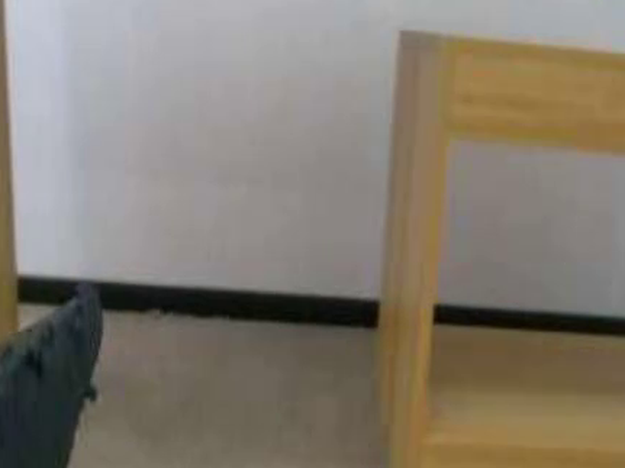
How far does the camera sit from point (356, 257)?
1479mm

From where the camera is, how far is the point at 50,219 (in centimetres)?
146.5

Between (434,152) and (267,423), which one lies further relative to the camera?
(267,423)

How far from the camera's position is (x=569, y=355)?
1.169m

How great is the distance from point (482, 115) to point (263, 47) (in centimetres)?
68.5

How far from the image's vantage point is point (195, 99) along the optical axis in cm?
144.2

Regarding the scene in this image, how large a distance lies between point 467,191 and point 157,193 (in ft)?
2.122

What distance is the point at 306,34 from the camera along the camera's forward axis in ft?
4.689

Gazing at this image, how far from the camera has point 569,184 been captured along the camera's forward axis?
145.3cm

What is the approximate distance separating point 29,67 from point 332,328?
2.395 feet

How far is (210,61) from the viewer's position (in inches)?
56.41

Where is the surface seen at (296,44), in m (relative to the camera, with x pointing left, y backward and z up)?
(0.031, -1.431, 0.285)

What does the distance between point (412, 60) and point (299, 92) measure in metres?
0.463

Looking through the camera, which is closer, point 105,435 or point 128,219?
point 105,435

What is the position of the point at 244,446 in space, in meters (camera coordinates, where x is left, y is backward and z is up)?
(0.103, -1.042, -0.245)

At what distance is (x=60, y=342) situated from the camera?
4.39 inches

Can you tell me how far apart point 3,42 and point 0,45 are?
0.035 ft

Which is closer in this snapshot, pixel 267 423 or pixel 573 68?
pixel 573 68

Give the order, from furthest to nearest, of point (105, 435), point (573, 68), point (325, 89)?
point (325, 89) > point (105, 435) > point (573, 68)

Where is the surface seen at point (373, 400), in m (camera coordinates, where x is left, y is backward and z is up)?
(-0.107, -1.196, -0.220)

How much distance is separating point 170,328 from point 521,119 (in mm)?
827

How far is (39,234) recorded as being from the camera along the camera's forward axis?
1.469 meters

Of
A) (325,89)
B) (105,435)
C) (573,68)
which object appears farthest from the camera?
(325,89)
